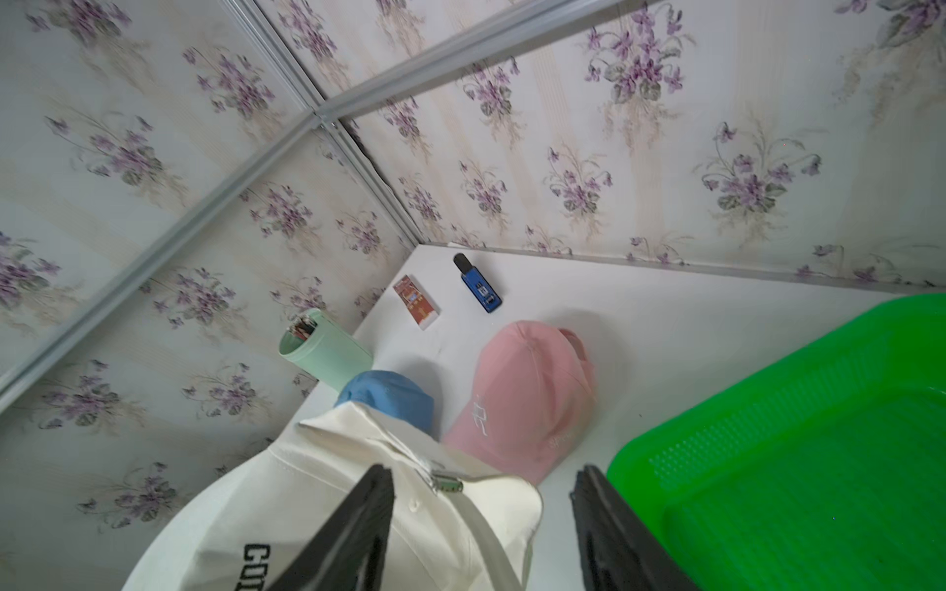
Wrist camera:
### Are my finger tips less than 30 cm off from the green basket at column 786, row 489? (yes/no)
no

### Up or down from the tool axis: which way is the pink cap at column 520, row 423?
Down.

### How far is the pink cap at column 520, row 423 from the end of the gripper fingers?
Roughly 13.7 in.

